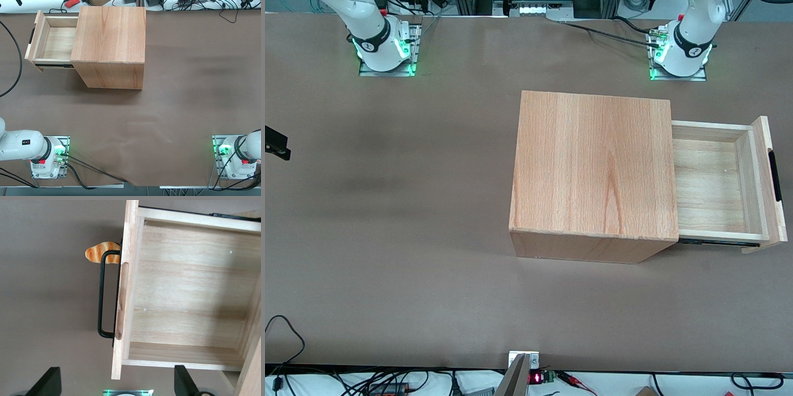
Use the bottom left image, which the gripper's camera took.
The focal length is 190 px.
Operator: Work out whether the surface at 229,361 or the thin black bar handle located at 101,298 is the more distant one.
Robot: The surface at 229,361
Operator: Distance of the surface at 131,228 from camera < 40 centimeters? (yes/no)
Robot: Yes
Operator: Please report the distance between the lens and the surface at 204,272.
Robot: Roughly 39.7 centimeters
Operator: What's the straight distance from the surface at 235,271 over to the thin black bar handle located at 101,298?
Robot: Roughly 28.0 centimeters
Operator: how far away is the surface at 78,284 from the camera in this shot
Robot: Roughly 61.8 centimeters
